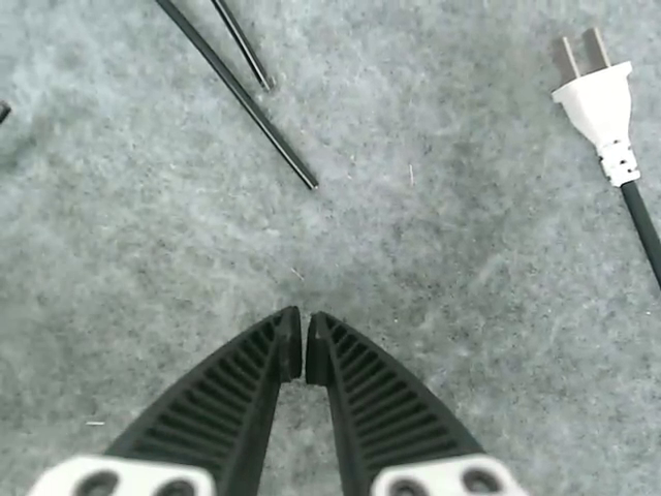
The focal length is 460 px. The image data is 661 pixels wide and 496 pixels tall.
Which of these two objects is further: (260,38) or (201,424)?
(260,38)

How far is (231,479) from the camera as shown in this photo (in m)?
0.077

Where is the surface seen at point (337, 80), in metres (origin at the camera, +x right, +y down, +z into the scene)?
(-0.001, -0.052, 0.145)

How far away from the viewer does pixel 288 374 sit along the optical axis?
0.115 m

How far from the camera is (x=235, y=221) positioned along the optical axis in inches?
5.43

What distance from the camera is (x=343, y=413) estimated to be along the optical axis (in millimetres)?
93

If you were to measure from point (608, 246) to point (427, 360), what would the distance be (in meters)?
0.071

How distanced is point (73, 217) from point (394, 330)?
0.098m

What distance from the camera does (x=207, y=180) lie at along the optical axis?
0.452 feet

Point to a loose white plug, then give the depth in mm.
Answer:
[596,98], 147 mm

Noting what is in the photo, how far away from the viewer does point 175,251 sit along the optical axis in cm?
13.5

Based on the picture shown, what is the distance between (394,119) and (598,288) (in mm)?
86

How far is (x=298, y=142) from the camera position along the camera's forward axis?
14.2 cm

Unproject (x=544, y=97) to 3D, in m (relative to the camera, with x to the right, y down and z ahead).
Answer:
(0.067, -0.049, 0.153)

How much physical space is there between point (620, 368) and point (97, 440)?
159 millimetres

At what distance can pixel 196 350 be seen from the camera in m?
0.134

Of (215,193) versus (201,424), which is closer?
(201,424)
